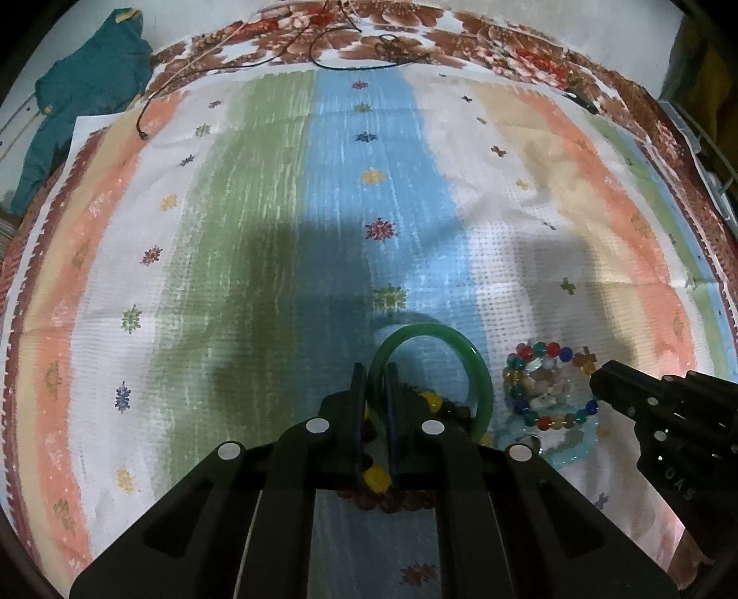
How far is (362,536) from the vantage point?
119 millimetres

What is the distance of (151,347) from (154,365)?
0.044 ft

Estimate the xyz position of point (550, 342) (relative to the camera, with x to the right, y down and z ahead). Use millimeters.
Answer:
(120, 26, 165)

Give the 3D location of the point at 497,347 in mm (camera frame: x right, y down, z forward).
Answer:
(77, 27, 165)

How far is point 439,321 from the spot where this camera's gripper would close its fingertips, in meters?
0.061

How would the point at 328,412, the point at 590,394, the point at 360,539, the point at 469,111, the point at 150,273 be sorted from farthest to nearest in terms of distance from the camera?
1. the point at 469,111
2. the point at 150,273
3. the point at 590,394
4. the point at 360,539
5. the point at 328,412

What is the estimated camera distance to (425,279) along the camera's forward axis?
18.0 cm

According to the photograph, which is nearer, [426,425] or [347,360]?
[426,425]

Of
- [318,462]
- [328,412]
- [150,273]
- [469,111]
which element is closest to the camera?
[318,462]

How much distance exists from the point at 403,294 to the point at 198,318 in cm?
13.5

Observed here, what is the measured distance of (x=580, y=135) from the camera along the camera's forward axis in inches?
11.93

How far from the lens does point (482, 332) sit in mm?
168

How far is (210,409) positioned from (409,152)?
25.7 cm

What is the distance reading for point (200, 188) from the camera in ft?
0.679

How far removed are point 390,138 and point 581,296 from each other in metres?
0.222

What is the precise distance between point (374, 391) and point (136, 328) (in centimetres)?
17.6

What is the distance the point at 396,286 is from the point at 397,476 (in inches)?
4.94

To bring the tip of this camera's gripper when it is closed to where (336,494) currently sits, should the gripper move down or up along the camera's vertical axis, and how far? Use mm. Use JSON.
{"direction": "down", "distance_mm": 68}

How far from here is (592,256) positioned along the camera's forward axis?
196mm

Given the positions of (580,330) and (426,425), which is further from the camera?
(580,330)

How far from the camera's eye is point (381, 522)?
0.123 metres

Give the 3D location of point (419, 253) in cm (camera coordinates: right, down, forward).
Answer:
(3.1, -3.4, 18.8)

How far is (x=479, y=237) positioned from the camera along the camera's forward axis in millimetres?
193

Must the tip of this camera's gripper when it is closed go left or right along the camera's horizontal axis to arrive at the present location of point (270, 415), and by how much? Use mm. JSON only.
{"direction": "left", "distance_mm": 57}

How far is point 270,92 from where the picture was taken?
278 mm

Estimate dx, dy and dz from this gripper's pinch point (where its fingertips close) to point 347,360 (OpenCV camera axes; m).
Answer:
(-0.015, -0.003, 0.029)

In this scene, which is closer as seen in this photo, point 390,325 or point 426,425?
point 426,425
